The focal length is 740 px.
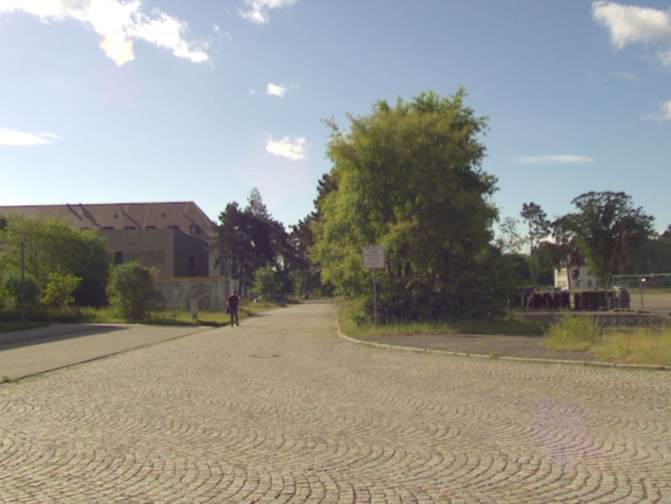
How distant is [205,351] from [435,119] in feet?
45.0

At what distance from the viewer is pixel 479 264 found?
2808cm

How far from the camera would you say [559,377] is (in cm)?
1284

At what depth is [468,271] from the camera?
27.1 meters

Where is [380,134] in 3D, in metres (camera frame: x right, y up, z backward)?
(1.67, 4.17, -27.03)

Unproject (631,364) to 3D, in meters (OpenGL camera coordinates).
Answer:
(5.60, -2.06, -13.99)

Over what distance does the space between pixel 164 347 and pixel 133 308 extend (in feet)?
55.8

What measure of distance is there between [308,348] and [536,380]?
909 cm

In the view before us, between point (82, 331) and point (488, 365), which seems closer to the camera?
point (488, 365)

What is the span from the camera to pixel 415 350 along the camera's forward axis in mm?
18596

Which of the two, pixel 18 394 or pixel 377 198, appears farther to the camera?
pixel 377 198

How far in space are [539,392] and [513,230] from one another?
50.5 ft

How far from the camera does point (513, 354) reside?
16549 millimetres

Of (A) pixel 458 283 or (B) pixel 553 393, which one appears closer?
(B) pixel 553 393

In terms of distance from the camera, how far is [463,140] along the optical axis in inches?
1341

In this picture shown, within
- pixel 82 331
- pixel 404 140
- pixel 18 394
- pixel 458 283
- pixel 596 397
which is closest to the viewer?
pixel 596 397

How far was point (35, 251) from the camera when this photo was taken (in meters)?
52.2

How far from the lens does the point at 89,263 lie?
52265mm

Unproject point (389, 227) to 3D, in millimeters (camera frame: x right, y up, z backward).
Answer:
(1861, 811, -25461)

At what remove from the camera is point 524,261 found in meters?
26.1

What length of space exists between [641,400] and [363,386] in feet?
13.5

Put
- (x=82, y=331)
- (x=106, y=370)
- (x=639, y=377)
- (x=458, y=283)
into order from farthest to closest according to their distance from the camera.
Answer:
(x=82, y=331)
(x=458, y=283)
(x=106, y=370)
(x=639, y=377)

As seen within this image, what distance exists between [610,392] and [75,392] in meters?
8.07
